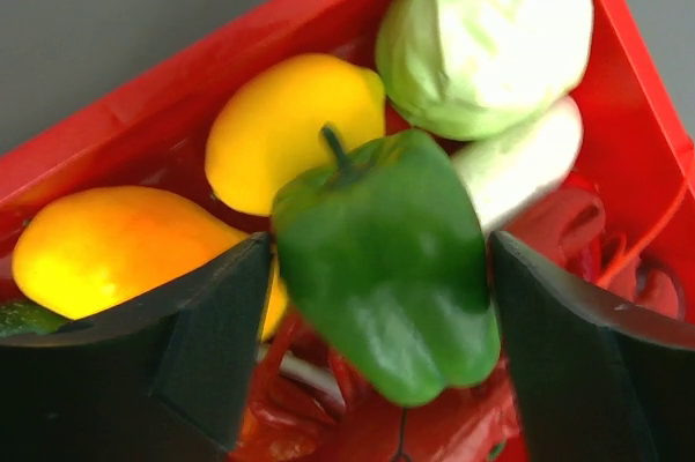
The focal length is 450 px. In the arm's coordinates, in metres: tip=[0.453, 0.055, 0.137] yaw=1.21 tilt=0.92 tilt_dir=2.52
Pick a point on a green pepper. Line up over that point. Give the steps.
Green pepper: pixel (382, 243)
Where the gripper would land: (378, 243)
Offset right in the image ≈ -0.006 m
Offset up in the image ≈ 0.003 m
Image right, in the arm's axes = (cos(yaw), sin(yaw)) = (cos(1.21), sin(1.21)) = (0.353, 0.936)
Image up, in the arm's axes = (-sin(yaw), cos(yaw)) = (-0.936, 0.353)
Move = offset right × image right + offset up × image up = -0.006 × (0.353, 0.936) + 0.003 × (-0.936, 0.353) = (-0.005, -0.005) m
New position = tip + move = (0.453, 0.055) + (-0.005, -0.005) = (0.448, 0.050) m
Distance to move = √((-0.005)² + (-0.005)²) = 0.007 m
Already lined up (within 0.02 m)? 0.007 < 0.02, so yes
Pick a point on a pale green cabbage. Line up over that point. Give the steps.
Pale green cabbage: pixel (483, 41)
Where the gripper would land: (378, 243)
Offset right in the image ≈ 0.044 m
Offset up in the image ≈ 0.073 m
Image right, in the arm's axes = (cos(yaw), sin(yaw)) = (cos(1.21), sin(1.21)) = (0.353, 0.936)
Image up, in the arm's axes = (-sin(yaw), cos(yaw)) = (-0.936, 0.353)
Move = offset right × image right + offset up × image up = 0.044 × (0.353, 0.936) + 0.073 × (-0.936, 0.353) = (-0.053, 0.067) m
New position = tip + move = (0.453, 0.055) + (-0.053, 0.067) = (0.400, 0.122) m
Distance to move = √((-0.053)² + 0.067²) = 0.085 m
Already lined up (within 0.02 m)? 0.085 ≥ 0.02, so no
